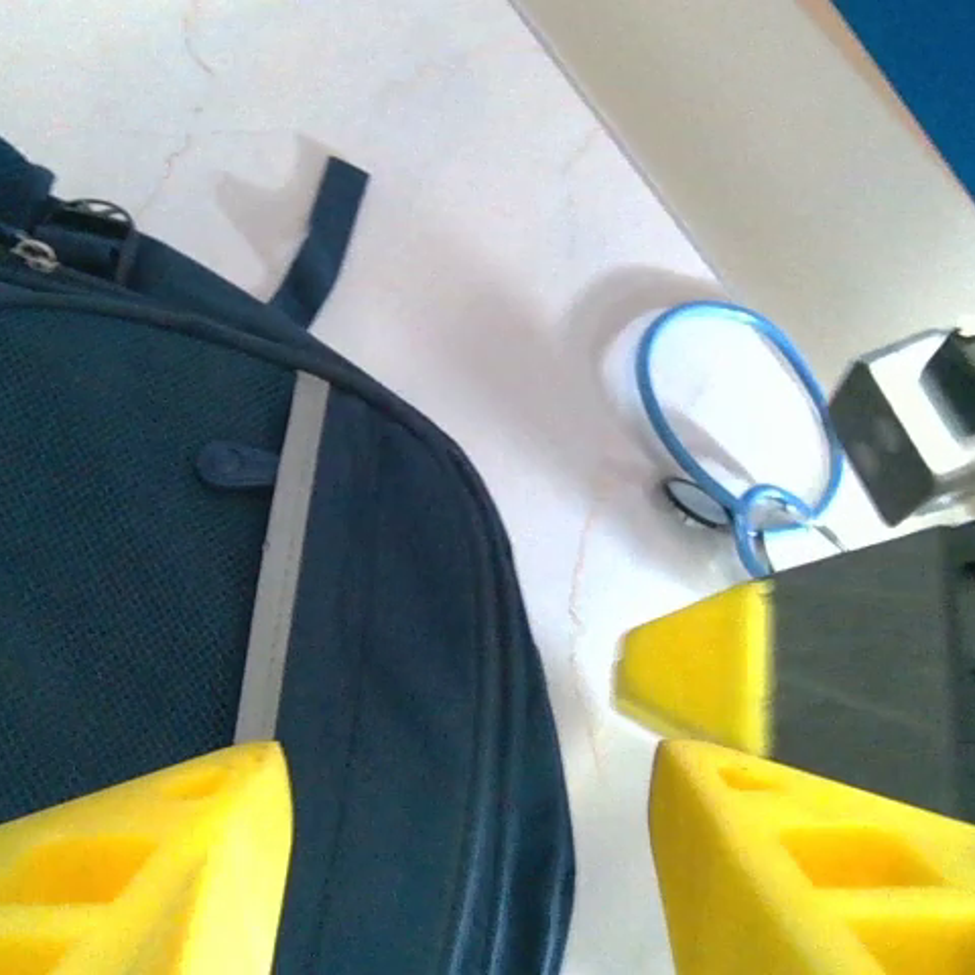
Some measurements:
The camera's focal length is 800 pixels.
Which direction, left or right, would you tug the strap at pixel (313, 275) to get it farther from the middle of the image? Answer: Left.
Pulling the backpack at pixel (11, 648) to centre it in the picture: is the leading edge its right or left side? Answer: Right.
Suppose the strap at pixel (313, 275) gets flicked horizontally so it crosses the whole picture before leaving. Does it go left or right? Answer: Right.
